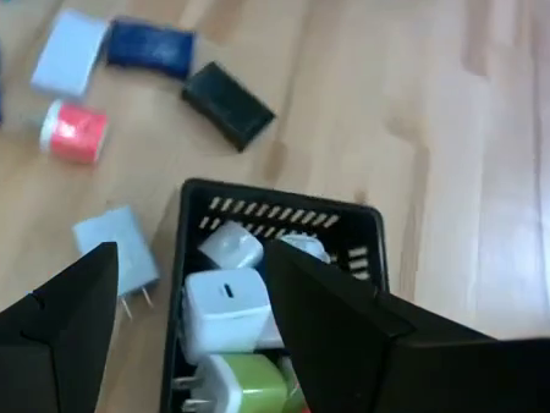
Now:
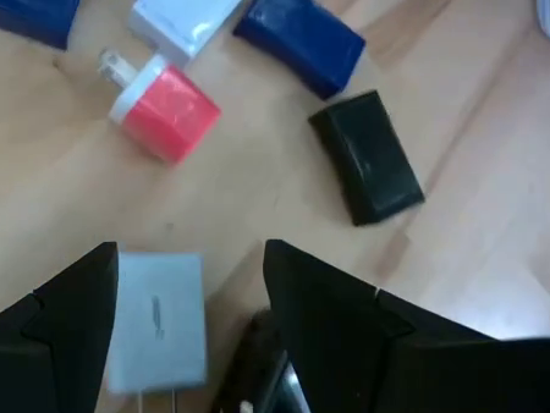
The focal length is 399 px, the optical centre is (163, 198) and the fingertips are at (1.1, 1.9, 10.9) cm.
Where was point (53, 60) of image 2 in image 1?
out of view
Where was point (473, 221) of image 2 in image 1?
[329, 114]
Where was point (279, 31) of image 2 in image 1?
[133, 53]
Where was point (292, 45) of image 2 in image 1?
[145, 58]
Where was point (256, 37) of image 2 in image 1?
[122, 61]
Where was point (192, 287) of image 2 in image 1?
[130, 225]
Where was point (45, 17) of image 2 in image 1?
out of view
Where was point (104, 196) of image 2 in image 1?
[60, 198]
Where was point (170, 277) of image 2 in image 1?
[114, 225]
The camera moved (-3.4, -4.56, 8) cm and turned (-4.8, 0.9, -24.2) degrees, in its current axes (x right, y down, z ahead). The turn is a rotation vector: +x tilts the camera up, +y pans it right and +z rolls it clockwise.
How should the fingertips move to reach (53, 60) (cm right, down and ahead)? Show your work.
Match in image 1: out of view, so can't triangulate
Depth ≈ 17.2 cm
Right of the camera = (x - centre x) · depth / focal length = (53 - 163) · 17.2 / 399 = -4.7 cm
Down from the camera = (y - centre y) · depth / focal length = (60 - 198) · 17.2 / 399 = -5.9 cm
Offset = (right, down, depth) - fingertips = (-4.7, -5.9, 17.2) - (1.1, 1.9, 10.9) = (-5.8, -7.8, 6.3) cm
Between the fingers? no
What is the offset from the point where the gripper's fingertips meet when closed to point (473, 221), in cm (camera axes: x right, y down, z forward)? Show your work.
Match in image 1: (329, 114)
Lens distortion: small
Without the rotation = (329, 114) rotated by (4.8, -0.9, 24.2) degrees = (351, 156)
Parallax in x = 351 - 473 = -122 px
Pixels from centre = 351 - 163 = 188 px
Depth = (focal length · move right - pixels from centre · move ahead) / parallax = (399 · (-3.4) - 188 · 8) / (-122) = (-1356.6 - 1504) / (-122) = -2860.6 / (-122) = 23.4 cm
Right of the camera ≈ 18.4 cm
Down from the camera ≈ 1.4 cm
Offset = (right, down, depth) - fingertips = (18.4, 1.4, 23.4) - (1.1, 1.9, 10.9) = (17.3, -0.5, 12.5) cm
Between the fingers? no
